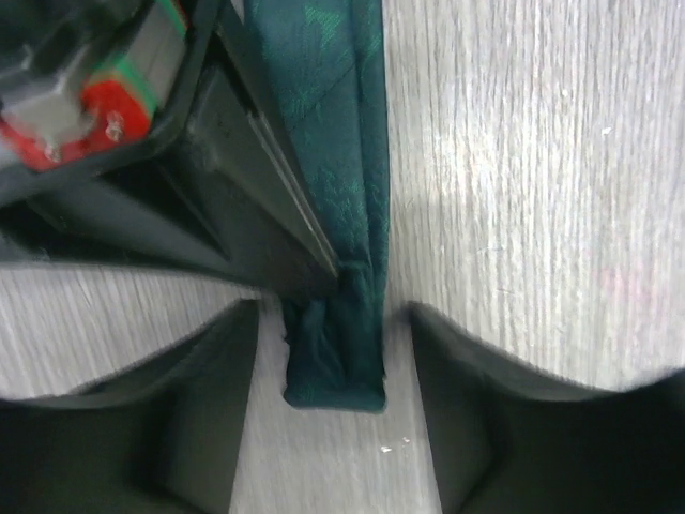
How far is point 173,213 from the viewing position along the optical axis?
9.3cm

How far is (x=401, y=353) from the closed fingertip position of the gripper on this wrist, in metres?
0.03

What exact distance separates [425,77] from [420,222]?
46mm

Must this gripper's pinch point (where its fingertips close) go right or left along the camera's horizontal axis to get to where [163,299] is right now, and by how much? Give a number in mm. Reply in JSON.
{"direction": "left", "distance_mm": 63}

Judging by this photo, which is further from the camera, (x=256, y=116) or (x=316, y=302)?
(x=316, y=302)

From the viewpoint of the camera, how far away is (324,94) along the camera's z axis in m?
0.12

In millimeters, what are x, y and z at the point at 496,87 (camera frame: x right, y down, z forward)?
(48, -54, 132)

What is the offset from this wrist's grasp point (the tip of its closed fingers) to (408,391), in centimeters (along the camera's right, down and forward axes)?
(2.8, 3.2, 1.0)

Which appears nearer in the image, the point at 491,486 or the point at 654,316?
the point at 491,486

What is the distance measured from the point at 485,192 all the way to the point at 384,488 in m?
0.12

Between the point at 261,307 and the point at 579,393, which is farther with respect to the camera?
the point at 261,307

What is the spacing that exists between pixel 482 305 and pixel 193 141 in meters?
0.12

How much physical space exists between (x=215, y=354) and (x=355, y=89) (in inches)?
3.35

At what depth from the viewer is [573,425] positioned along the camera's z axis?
46 mm

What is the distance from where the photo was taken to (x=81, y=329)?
6.28 inches

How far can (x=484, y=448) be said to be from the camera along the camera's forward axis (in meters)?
0.07

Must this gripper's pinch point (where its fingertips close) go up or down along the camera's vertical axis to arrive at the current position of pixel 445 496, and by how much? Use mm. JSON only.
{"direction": "down", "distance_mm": 39}

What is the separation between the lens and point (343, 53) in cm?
12.3

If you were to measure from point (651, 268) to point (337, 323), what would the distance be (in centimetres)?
11.1

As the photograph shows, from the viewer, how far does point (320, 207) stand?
0.13 m

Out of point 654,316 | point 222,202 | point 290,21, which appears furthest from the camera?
point 654,316

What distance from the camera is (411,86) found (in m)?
0.13

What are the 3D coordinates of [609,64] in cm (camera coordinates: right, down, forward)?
(8.2, -6.0, 12.9)

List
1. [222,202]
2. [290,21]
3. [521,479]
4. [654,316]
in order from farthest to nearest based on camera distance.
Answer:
[654,316] → [290,21] → [222,202] → [521,479]

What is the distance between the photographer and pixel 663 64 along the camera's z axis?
0.419 ft

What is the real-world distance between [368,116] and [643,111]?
0.288 ft

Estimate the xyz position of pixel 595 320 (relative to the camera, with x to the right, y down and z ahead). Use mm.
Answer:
(90, 22, 149)
